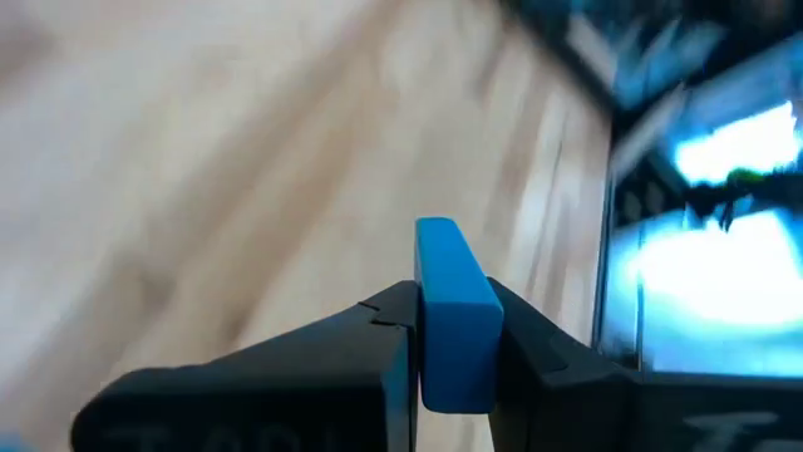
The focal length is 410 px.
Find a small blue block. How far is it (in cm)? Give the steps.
Location: (464, 314)
Edge pixels: (424, 317), (501, 312)
Apparent span = √((501 − 424)² + (317 − 312)²) = 77 px
Actual span ≈ 1.5 cm
Depth = focal length × actual span ÷ apparent span = 410 × 1.5 ÷ 77 = 8.0 cm
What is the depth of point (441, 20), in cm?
48.4
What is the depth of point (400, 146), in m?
0.374
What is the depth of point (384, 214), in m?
0.337
